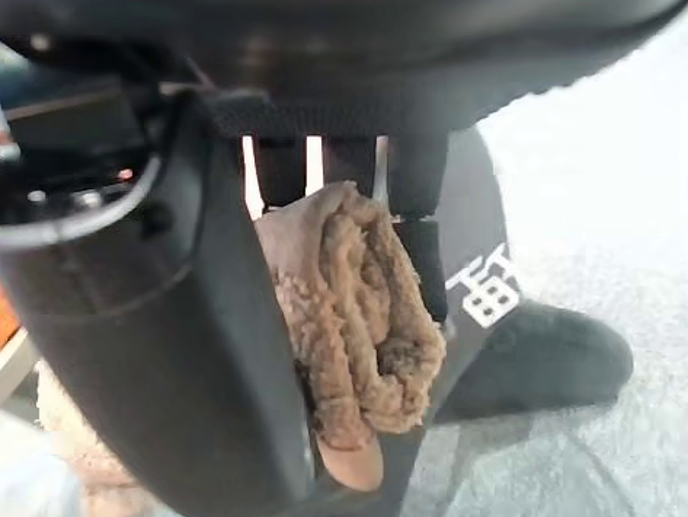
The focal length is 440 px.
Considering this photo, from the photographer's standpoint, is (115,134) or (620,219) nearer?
(115,134)

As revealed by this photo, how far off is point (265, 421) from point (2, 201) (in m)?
0.058

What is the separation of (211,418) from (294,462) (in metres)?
0.029

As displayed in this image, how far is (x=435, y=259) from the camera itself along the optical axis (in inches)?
4.92

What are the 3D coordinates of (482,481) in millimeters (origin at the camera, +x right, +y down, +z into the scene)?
(143, 232, 474)

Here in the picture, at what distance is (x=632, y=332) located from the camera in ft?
1.602

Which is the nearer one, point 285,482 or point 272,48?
point 272,48

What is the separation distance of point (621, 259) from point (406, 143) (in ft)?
1.740

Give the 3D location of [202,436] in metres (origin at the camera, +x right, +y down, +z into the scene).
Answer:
(-0.026, 0.032, 0.078)

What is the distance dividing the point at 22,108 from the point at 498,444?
525mm

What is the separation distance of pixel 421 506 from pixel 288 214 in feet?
1.599

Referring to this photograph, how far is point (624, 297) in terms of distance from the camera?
1.690ft

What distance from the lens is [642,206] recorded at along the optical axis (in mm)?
572

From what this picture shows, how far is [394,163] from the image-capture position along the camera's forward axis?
0.375 ft

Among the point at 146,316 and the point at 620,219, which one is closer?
the point at 146,316

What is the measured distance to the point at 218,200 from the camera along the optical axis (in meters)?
0.068

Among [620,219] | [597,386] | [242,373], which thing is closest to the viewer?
[242,373]

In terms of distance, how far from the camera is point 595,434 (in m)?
0.449

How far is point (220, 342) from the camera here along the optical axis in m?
0.070

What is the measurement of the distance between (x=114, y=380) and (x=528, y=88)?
0.075 meters

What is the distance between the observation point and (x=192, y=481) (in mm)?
85

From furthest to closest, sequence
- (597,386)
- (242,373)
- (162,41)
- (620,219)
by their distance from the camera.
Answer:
1. (620,219)
2. (597,386)
3. (242,373)
4. (162,41)

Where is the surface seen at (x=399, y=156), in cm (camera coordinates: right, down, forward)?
(1.4, -2.6, 11.2)
